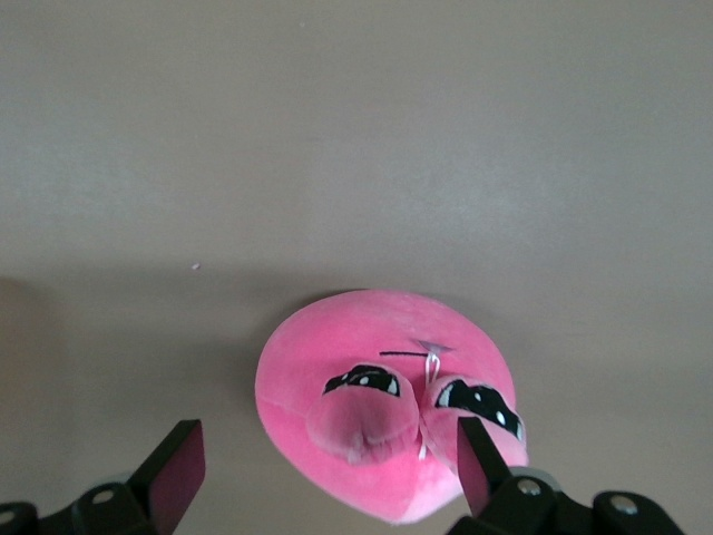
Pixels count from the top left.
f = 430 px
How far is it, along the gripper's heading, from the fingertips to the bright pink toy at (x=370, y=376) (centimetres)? 5.4 centimetres.
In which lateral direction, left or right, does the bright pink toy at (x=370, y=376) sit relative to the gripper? Right.
